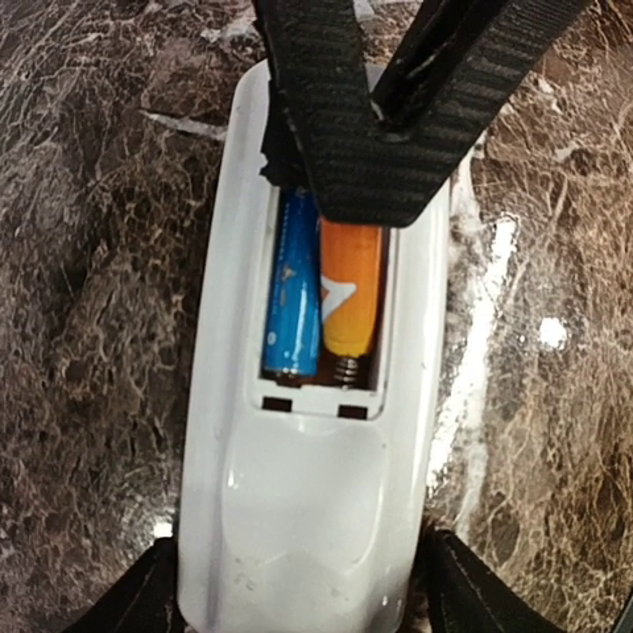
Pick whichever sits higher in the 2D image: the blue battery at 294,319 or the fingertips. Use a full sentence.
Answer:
The blue battery at 294,319 is higher in the 2D image.
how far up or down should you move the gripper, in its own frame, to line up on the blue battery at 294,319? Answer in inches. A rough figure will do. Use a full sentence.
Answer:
The TCP, moving up or down in the gripper's own frame to center on the blue battery at 294,319, needs to go 2 in up.
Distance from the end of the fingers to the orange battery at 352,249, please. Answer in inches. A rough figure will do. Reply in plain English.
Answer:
Straight-line range from the fingertips to the orange battery at 352,249: 3 in.
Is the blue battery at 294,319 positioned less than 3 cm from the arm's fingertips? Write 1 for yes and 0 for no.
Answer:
0
